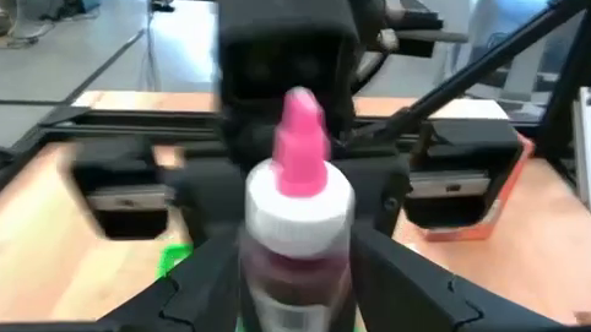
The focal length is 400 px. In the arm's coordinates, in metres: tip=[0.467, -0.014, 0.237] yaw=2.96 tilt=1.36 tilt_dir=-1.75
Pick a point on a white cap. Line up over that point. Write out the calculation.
White cap: at (294, 224)
Going straight down, the gripper lands at: (292, 238)
Gap right in the picture ≈ -0.001 m
Gap up in the picture ≈ -0.008 m (measured parallel to the ground, though from here the point appears above the landing spot)
Picture right, in the arm's axes = (cos(yaw), sin(yaw)) = (cos(2.96), sin(2.96)) = (-0.984, 0.181)
Picture up, in the arm's axes = (-sin(yaw), cos(yaw)) = (-0.181, -0.984)
Move = gap right × picture right + gap up × picture up = -0.001 × (-0.984, 0.181) + (-0.008) × (-0.181, -0.984) = (0.002, 0.008) m
Goal = tip + move = (0.467, -0.014) + (0.002, 0.008) = (0.469, -0.006) m
Distance to move = √(0.002² + 0.008²) = 0.008 m
Lined up already (within 0.02 m)? 0.008 < 0.02, so yes
